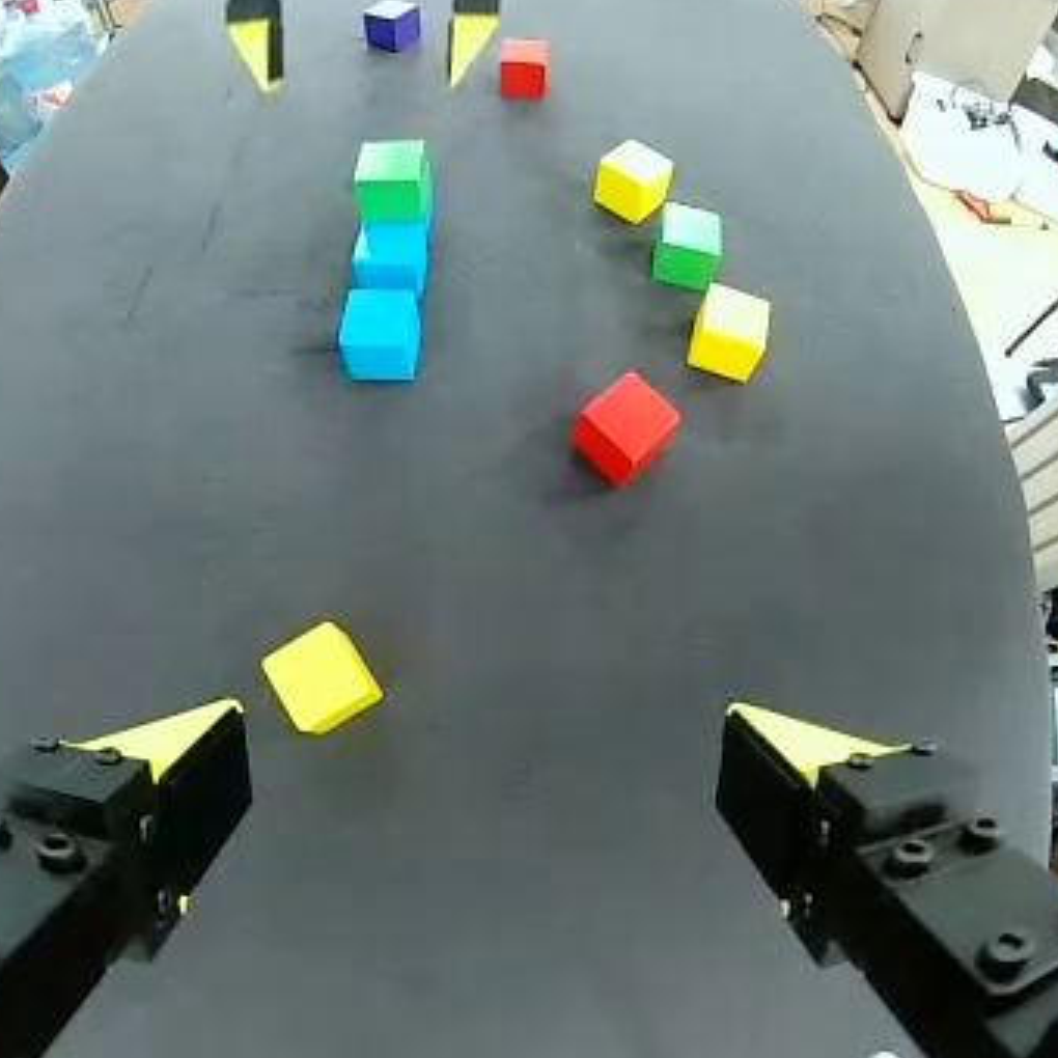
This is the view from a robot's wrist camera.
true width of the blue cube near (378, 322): 3.5 cm
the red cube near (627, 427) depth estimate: 25.8 cm
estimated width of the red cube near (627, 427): 3.9 cm
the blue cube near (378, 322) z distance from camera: 28.0 cm
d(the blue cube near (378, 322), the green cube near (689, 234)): 15.8 cm
